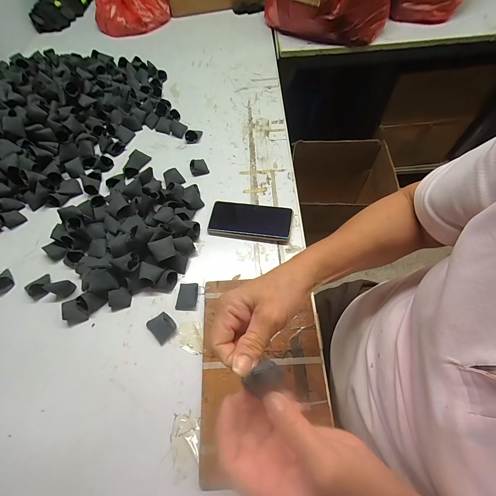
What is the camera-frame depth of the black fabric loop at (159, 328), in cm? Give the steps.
Opposite edges: (152, 318), (169, 339)
Physical size across the view ≈ 4.5 cm
Size in pixels = √((169 - 152)² + (339 - 318)²) = 27 px
Focal length ≈ 260 px
Depth = focal length · physical size / size in pixels = 260 · 4.5 / 27 = 43.3 cm
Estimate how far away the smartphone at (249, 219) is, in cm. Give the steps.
Opposite edges: (210, 216), (290, 226)
Physical size across the view ≈ 16.3 cm
Size in pixels = √((290 - 210)² + (226 - 216)²) = 81 px
Depth = focal length · physical size / size in pixels = 260 · 16.3 / 81 = 52.3 cm
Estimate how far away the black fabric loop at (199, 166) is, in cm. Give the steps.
Opposite edges: (189, 169), (208, 169)
Physical size across the view ≈ 4.3 cm
Size in pixels = 208 - 189 = 19 px
Depth = focal length · physical size / size in pixels = 260 · 4.3 / 19 = 58.8 cm
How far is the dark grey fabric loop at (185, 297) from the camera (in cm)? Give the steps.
Opposite edges: (187, 283), (187, 311)
Physical size across the view ≈ 4.8 cm
Size in pixels = 311 - 283 = 28 px
Depth = focal length · physical size / size in pixels = 260 · 4.8 / 28 = 44.6 cm
